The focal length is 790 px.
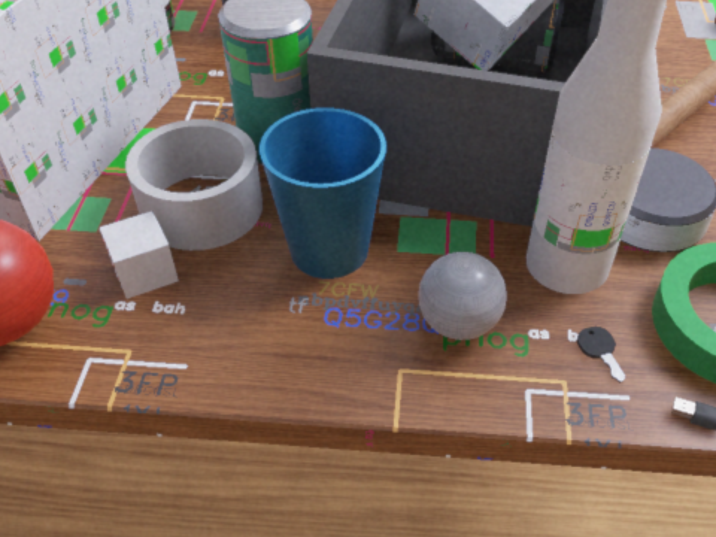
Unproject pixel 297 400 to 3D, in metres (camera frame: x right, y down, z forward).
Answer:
(-0.037, 0.082, 0.492)

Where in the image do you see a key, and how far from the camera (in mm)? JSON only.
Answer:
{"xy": [600, 348], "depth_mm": 510}

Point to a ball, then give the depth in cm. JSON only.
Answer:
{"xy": [463, 296], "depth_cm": 48.2}

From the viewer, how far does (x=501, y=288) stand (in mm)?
495

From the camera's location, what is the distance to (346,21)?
0.583 m

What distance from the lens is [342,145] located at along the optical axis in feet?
1.806

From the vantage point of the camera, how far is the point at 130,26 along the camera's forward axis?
630 millimetres

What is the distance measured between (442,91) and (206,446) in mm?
855

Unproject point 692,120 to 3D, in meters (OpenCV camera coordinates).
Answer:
(0.292, -0.129, 0.683)

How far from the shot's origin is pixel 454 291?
0.484 m

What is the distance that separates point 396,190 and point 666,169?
20.2 cm

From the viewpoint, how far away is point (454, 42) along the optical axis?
1.983 ft

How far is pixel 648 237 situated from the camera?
1.844 feet

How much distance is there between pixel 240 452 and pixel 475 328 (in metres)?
0.813

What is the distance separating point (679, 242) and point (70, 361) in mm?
426

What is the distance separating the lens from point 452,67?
526 millimetres
